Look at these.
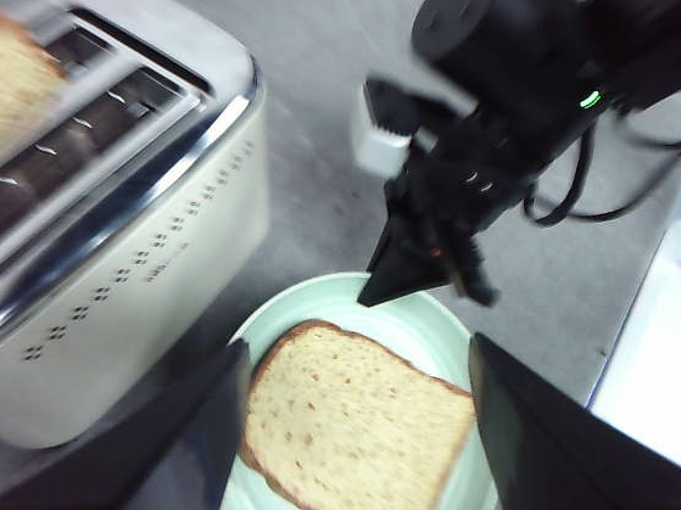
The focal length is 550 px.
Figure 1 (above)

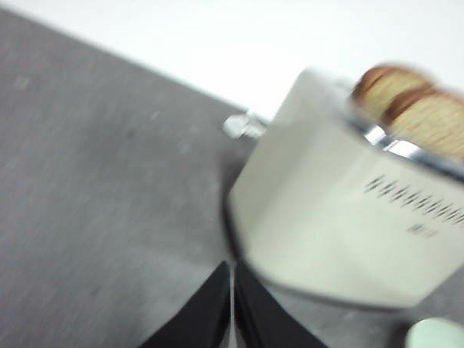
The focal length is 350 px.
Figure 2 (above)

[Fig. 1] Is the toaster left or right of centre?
Left
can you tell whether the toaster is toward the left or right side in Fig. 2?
Right
